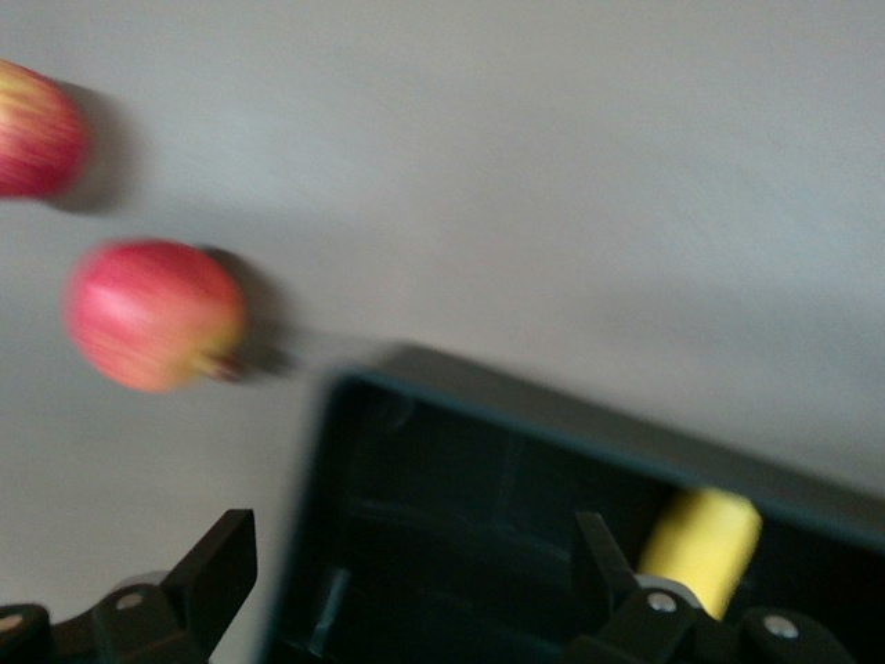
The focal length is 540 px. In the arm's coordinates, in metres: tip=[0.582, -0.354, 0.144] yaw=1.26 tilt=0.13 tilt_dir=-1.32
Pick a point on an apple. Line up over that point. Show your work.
Apple: at (44, 134)
Going straight down, the gripper lands at: (456, 406)
Error right in the image ≈ -0.200 m
Error up in the image ≈ 0.150 m
Image right, in the arm's axes = (cos(yaw), sin(yaw)) = (cos(1.26), sin(1.26)) = (0.306, 0.952)
Image up, in the arm's axes = (-sin(yaw), cos(yaw)) = (-0.952, 0.306)
Move = error right × image right + error up × image up = -0.200 × (0.306, 0.952) + 0.150 × (-0.952, 0.306) = (-0.204, -0.145) m
Goal = tip + move = (0.582, -0.354) + (-0.204, -0.145) = (0.378, -0.499) m
Distance to move = √((-0.204)² + (-0.145)²) = 0.250 m
Already lined up (within 0.02 m)? 0.250 ≥ 0.02, so no
